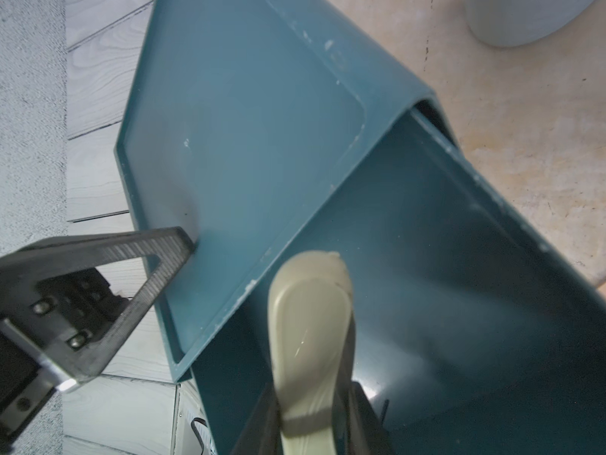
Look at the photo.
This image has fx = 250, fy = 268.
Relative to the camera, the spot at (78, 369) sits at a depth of 121 mm.
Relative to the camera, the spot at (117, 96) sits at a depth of 443 mm.
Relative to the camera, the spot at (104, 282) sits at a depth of 132 mm.
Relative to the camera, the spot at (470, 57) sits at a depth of 252 mm.
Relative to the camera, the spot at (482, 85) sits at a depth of 244 mm.
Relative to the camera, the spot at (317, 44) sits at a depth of 88 mm.
